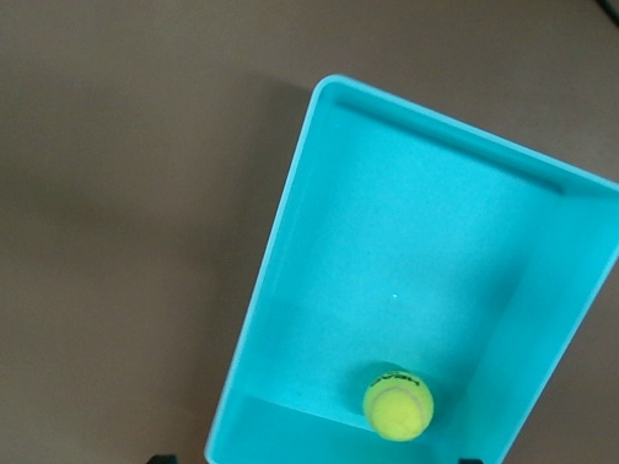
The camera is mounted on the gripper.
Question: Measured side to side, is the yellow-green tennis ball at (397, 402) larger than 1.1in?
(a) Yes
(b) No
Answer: (a) Yes

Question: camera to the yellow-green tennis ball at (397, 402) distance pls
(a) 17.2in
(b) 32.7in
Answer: (a) 17.2in

